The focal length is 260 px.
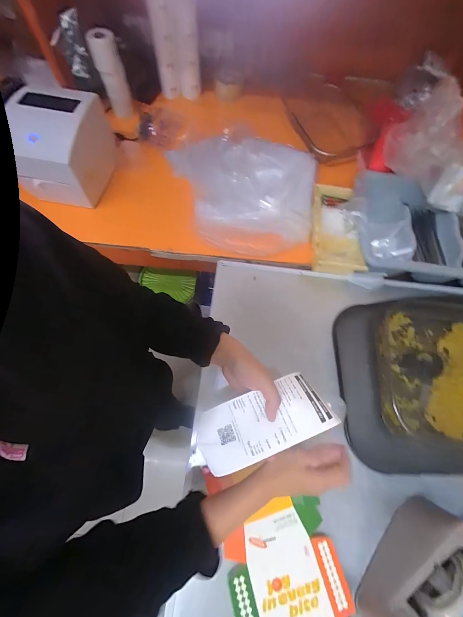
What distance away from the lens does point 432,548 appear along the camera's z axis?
0.37m

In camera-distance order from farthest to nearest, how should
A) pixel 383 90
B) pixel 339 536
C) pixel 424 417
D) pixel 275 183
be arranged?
pixel 383 90 → pixel 275 183 → pixel 424 417 → pixel 339 536

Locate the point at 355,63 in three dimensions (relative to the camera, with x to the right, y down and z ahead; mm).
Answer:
(404, -799, 837)

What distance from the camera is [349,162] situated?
773 mm

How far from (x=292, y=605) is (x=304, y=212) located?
0.73 metres

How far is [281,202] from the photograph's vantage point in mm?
694

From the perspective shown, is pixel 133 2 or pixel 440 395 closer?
pixel 440 395

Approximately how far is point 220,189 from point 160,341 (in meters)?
0.46

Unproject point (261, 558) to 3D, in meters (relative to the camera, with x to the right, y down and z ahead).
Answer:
(0.047, 0.392, 0.402)

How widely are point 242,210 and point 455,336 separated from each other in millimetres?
563

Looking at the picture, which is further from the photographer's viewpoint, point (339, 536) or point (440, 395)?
point (440, 395)

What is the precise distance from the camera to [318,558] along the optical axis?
0.41 meters

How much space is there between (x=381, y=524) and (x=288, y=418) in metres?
0.31

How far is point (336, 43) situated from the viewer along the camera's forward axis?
28.20 inches

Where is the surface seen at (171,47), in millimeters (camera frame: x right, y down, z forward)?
(-166, -723, 711)

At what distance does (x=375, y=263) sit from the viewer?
57.3 cm

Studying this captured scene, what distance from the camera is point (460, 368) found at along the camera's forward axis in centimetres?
53.4

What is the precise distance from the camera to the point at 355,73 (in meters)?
0.90

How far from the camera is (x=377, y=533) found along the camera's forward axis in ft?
1.39

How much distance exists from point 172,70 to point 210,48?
13.4cm

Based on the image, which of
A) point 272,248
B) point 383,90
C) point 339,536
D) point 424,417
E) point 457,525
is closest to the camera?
point 457,525

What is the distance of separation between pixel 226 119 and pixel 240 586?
1137 millimetres

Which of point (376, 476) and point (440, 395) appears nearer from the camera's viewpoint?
point (376, 476)
